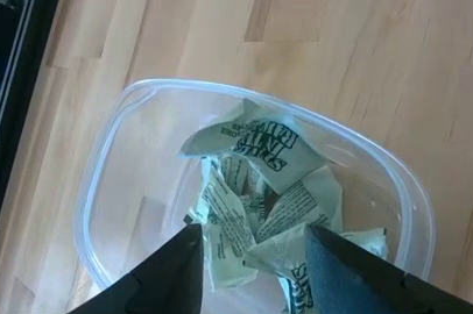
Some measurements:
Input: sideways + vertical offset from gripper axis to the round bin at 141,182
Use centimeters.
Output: 5.9 centimeters left, 2.6 centimeters down
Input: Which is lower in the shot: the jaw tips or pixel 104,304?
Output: pixel 104,304
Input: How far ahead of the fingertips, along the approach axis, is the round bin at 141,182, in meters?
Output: 0.117 meters
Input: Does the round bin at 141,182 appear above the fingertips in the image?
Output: yes
